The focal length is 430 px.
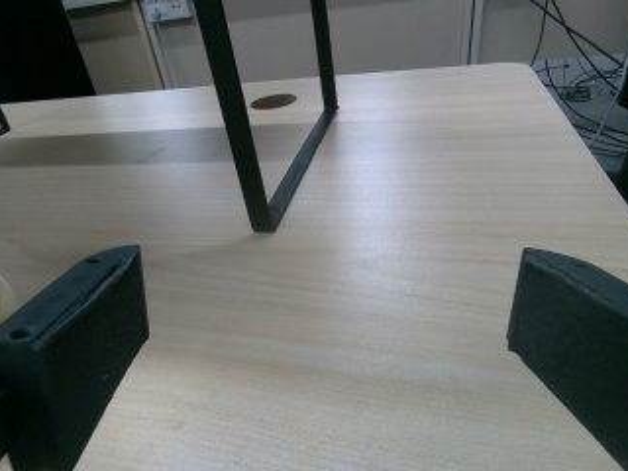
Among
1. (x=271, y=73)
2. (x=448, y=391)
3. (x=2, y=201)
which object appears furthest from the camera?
(x=271, y=73)

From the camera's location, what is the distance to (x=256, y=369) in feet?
0.472

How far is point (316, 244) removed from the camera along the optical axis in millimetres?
203

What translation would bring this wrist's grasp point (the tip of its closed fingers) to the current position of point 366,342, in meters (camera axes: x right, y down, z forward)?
(0.016, 0.031, 0.037)

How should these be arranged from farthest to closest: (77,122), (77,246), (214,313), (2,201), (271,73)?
1. (271,73)
2. (77,122)
3. (2,201)
4. (77,246)
5. (214,313)

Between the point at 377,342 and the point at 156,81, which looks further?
the point at 156,81

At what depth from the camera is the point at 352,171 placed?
0.869 ft

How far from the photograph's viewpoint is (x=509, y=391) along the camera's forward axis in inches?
5.11

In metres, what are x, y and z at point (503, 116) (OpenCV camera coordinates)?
(0.136, -0.086, 0.317)

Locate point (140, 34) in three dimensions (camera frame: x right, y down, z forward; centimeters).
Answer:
(-59.9, -69.5, 143.0)

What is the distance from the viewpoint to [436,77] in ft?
1.386

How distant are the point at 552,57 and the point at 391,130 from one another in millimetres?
1259

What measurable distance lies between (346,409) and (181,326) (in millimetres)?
73

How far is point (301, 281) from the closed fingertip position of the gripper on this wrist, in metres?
0.070

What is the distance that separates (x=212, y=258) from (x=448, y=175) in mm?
141

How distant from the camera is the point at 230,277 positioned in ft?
0.615

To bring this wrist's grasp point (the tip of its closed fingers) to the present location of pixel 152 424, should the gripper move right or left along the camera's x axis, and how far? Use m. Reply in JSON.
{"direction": "left", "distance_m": 0.052}

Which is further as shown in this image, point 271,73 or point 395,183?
point 271,73

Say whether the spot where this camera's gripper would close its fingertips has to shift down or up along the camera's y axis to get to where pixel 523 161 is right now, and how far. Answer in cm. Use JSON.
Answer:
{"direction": "up", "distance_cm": 4.9}

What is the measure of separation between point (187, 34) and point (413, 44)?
0.724m

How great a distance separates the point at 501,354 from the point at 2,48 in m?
1.326

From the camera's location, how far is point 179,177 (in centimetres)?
28.5

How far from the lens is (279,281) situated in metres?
0.182

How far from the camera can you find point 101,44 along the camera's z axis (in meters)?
1.474

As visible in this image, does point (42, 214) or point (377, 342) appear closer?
point (377, 342)

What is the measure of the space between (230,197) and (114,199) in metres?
0.080

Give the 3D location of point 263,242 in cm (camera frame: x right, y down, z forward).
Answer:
(-2.5, 0.3, 20.9)
